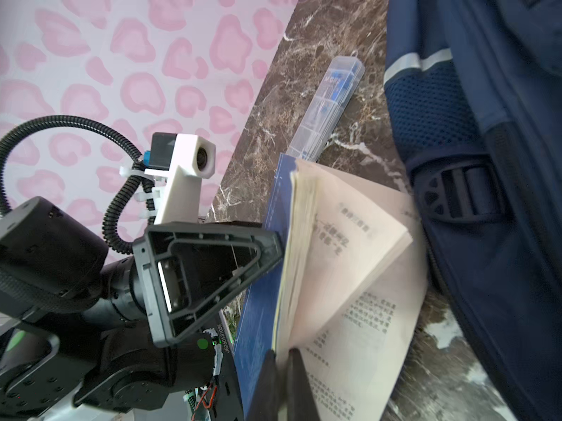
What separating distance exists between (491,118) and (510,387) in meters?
0.112

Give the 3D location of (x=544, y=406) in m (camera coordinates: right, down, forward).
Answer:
(0.097, 0.067, 0.087)

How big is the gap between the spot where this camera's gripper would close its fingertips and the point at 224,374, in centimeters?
26.2

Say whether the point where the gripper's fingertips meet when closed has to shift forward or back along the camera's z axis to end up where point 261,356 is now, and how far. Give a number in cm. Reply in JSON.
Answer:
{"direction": "forward", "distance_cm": 2.5}

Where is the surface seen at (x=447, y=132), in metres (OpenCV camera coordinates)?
(0.100, -0.044, 0.143)

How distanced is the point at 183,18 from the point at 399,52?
1.360 feet

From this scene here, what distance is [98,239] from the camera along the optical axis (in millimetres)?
196

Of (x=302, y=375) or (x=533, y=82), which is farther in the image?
(x=533, y=82)

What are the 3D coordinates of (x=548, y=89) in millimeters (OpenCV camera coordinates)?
(120, -51, 107)

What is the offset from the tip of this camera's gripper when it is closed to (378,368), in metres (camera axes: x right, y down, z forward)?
(0.054, 0.029, 0.033)

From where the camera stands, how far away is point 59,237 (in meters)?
0.169

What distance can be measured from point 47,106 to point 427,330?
22.94 inches

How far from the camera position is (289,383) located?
0.235ft

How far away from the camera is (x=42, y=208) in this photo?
0.165m

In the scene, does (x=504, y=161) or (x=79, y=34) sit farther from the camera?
(x=79, y=34)

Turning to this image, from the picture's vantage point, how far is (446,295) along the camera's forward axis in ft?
0.403

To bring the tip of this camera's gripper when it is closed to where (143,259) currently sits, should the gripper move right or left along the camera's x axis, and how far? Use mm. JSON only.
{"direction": "left", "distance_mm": 80}

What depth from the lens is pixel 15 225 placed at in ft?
0.498

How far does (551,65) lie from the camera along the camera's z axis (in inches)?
4.22

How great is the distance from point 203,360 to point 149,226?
0.239m

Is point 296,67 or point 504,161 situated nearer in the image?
point 504,161

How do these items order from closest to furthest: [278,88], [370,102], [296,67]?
1. [370,102]
2. [296,67]
3. [278,88]

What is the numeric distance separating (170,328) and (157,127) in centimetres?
44.3

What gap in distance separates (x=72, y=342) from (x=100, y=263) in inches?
2.66

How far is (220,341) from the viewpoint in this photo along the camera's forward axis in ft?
1.088

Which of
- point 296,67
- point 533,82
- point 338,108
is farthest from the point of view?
point 296,67

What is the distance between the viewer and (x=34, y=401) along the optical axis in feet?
0.629
